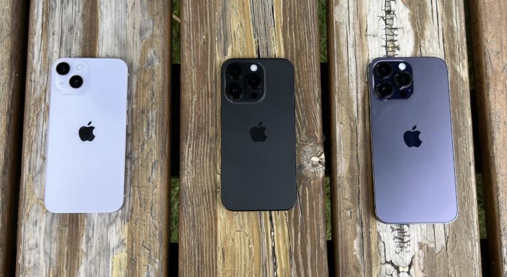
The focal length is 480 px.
From where the picture was taken, the smartphone at column 411, row 141 is about 472 millimeters away.
Seen from the camera, the white iphone at column 86, row 136 lies at a depth of 467 millimeters.
From the white iphone at column 86, row 136 to the triple camera module at column 244, row 82 it is 162 millimeters.
The black iphone at column 258, row 135 has a depth from the camera of 467 millimeters.
